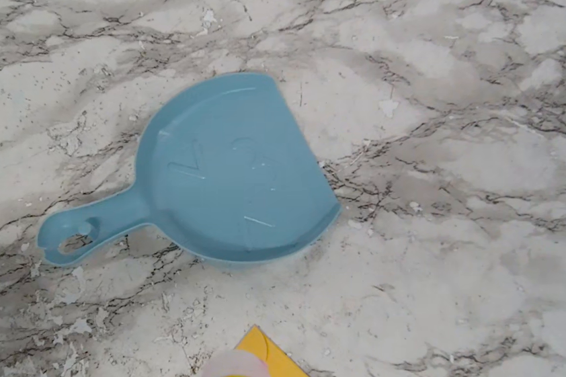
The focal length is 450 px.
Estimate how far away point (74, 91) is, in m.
0.372
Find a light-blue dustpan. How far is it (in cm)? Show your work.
Location: (232, 190)
Edges: (64, 264), (303, 137)
Apparent size = sqrt((303 - 64)**2 + (264 - 137)**2) = 271 px
Real size ~ 19.4 cm
Depth = focal length * real size / apparent size = 450 * 19.4 / 271 = 32.2 cm
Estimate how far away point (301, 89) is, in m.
0.363
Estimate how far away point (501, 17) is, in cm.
37.4
